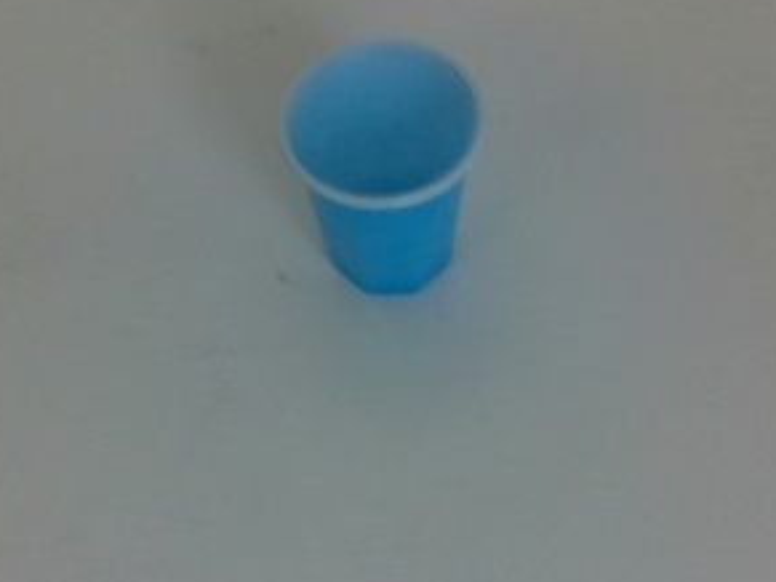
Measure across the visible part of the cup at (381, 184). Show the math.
Physical span ≈ 9.2 cm
Opposite edges: (381, 41), (381, 292)
Apparent span = 292 - 41 = 251 px
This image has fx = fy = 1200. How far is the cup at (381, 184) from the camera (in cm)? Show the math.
Depth = focal length · physical span / apparent span = 1200 · 9.2 / 251 = 44.0 cm
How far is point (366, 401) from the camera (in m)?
0.450
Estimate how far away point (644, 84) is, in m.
0.510
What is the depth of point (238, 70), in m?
0.533
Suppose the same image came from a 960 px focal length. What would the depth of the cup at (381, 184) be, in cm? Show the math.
Depth = focal length · physical span / apparent span = 960 · 9.2 / 251 = 35.2 cm
